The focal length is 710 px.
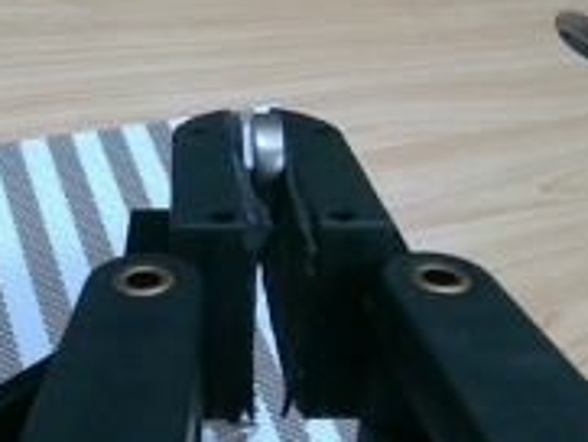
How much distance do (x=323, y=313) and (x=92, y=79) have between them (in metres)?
0.259

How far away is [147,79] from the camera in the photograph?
32.8 centimetres

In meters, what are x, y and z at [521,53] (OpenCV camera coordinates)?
(0.136, -0.102, 0.444)

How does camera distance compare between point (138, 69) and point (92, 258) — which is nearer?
point (92, 258)

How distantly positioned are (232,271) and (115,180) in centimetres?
21.8

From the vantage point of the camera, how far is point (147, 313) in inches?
2.73

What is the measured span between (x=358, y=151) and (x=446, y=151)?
0.169ft

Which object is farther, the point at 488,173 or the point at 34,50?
the point at 488,173

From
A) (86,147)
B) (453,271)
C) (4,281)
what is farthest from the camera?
(86,147)

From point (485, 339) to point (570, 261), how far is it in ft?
1.019

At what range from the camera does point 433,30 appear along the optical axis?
16.78 inches

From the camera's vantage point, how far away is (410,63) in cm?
40.1

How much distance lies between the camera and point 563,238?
36.5cm

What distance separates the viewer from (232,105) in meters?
0.337

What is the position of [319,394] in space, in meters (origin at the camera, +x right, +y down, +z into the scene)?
(0.003, 0.022, 0.093)

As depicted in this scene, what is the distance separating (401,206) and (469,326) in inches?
10.67

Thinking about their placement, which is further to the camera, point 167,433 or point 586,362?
point 586,362

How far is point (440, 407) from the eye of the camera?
66mm

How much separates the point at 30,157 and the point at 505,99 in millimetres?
265

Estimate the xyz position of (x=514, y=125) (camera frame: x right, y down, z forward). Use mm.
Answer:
(119, -53, 402)

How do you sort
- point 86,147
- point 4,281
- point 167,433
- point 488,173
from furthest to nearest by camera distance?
1. point 488,173
2. point 86,147
3. point 4,281
4. point 167,433

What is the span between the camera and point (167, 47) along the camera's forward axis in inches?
13.53

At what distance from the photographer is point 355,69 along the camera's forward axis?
0.382 meters
